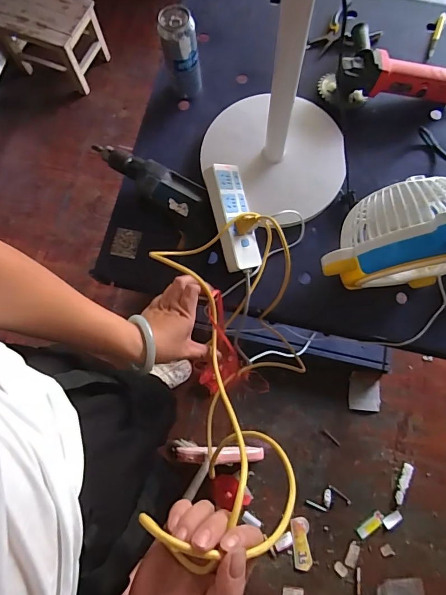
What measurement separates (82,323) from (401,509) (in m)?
1.177

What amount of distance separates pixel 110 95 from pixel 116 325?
1.312m

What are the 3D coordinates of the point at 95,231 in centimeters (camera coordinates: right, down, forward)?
(-45.5, -23.8, 135.3)

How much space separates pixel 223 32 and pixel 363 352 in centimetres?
95.1

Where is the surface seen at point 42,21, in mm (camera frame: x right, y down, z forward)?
(-620, -946, 1246)

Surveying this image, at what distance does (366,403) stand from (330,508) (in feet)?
1.041

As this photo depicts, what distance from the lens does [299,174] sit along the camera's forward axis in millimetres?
696

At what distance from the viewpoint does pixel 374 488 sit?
1.180 metres

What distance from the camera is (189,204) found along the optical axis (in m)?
0.658

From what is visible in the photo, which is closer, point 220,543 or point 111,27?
point 220,543

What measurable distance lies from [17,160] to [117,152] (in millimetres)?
1002

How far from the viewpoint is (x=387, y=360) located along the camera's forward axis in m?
1.197

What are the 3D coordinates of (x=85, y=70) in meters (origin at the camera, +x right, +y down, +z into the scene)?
(-0.535, -0.882, 1.421)

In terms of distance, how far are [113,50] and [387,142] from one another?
4.354 feet

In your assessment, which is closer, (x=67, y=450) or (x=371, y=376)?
(x=67, y=450)

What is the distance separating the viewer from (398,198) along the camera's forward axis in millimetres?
529

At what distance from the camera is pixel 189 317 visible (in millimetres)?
516

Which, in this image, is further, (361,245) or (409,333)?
(409,333)

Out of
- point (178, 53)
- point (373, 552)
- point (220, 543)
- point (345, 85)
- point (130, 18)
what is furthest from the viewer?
point (130, 18)

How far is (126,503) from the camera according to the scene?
401mm

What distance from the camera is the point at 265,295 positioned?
680 millimetres

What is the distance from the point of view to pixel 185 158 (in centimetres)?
70.2

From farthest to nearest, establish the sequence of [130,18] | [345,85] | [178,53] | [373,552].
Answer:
[130,18], [373,552], [345,85], [178,53]
